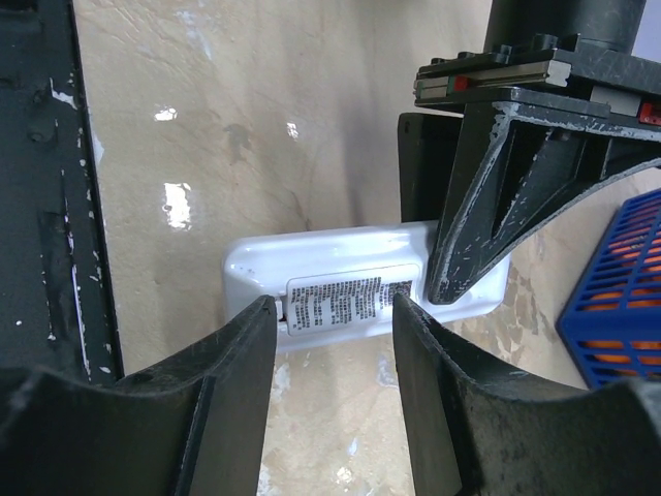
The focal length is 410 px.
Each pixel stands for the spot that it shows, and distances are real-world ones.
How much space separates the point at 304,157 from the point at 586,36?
0.149 meters

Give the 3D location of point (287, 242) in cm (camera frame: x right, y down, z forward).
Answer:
(-1.9, -0.4, 15.0)

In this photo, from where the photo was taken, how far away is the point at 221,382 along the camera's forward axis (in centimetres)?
7.5

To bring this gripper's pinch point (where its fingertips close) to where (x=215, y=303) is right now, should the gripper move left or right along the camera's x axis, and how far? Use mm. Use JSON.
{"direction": "left", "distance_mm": 60}

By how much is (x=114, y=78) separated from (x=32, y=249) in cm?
8.9

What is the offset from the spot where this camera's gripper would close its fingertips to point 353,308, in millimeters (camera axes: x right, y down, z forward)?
(7, 3, 12)

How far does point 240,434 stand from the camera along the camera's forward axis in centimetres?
9.0

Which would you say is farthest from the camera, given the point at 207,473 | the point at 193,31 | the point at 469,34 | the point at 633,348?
the point at 469,34

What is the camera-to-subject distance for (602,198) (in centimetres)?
45.3

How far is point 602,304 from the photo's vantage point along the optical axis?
1.114 feet

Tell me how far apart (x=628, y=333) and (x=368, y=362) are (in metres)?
0.212

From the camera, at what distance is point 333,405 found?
0.228 metres

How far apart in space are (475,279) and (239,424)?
11.7 centimetres

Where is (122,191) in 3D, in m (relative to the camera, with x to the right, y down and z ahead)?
(-0.100, -0.029, 0.186)

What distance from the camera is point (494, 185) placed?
15.7 cm

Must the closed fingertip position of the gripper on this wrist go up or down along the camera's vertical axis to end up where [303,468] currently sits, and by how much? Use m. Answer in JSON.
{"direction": "down", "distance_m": 0.095}

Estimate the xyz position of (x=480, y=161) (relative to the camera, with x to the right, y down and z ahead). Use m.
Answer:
(0.049, -0.032, 0.141)

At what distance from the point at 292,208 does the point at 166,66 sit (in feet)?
0.319

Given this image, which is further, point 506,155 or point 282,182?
point 282,182

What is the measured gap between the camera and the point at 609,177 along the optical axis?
0.529 ft

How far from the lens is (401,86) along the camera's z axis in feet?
0.987

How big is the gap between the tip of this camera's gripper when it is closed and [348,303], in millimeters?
11

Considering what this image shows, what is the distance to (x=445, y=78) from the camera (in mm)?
162

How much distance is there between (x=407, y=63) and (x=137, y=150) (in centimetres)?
21.1

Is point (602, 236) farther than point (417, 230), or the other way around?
point (602, 236)

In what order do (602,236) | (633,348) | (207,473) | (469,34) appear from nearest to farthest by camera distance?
(207,473) → (633,348) → (469,34) → (602,236)

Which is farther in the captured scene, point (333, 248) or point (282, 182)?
point (282, 182)
